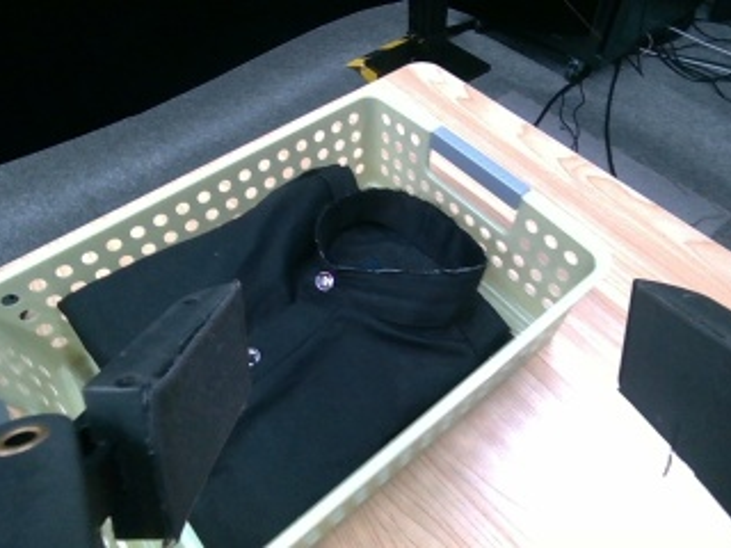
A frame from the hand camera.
**Question:** Where in the image do you see the shirt, and how far from the camera (in mm)? If it isn't there, say 'none'.
**Answer:** (362, 332), 283 mm

